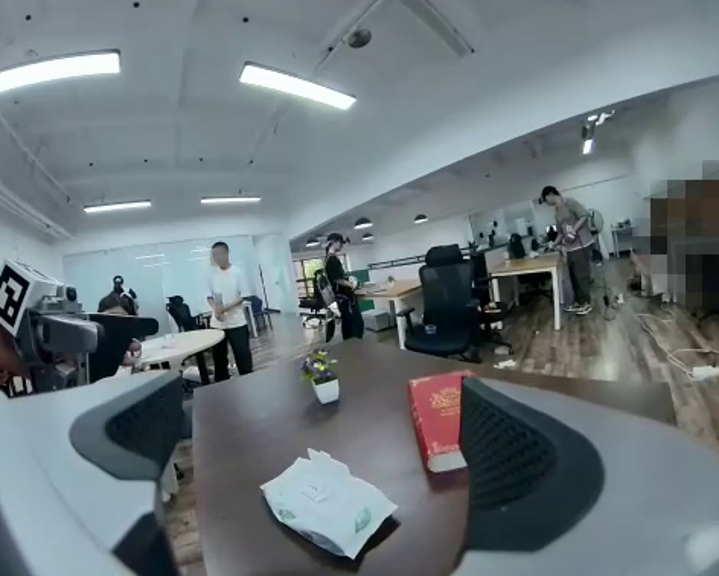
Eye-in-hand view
Q: The point at (387, 442) to the point at (383, 78), how far? Report lengths in metres. No need to be exact. Just the number.
A: 3.8
Q: Can you tell me whether the point at (281, 226) or the point at (107, 253) is closer to the camera?
A: point at (107, 253)
Q: Looking at this photo, what's the depth of the point at (387, 442)? Report lengths in metres. No need to be exact. Just the number.
A: 0.5
Q: How do the point at (425, 115) and the point at (105, 268) compare, which is closer to the camera?
A: point at (425, 115)
Q: Could you tell me how far apart the point at (425, 115) and the point at (105, 268) really are? Report lengths in metres. No need to be exact. Just the number.
A: 6.9
